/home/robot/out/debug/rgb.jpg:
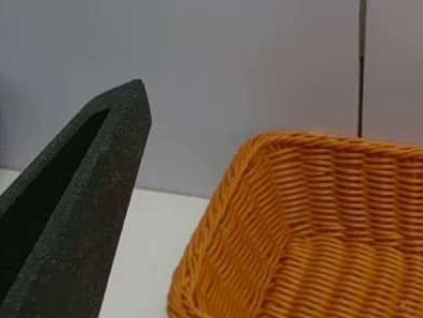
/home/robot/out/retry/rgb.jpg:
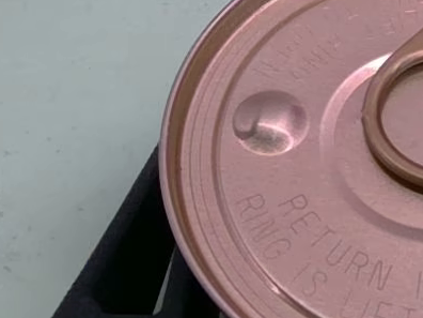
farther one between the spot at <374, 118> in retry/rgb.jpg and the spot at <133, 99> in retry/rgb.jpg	spot at <133, 99> in retry/rgb.jpg
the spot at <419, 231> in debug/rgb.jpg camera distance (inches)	20.8
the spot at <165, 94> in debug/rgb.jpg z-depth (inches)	22.4
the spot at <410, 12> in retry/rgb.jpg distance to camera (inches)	3.6
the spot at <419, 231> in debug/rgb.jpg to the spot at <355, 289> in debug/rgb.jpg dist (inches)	2.7
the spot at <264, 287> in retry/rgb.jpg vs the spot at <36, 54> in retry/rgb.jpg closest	spot at <264, 287> in retry/rgb.jpg
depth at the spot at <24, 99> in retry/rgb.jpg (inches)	6.2
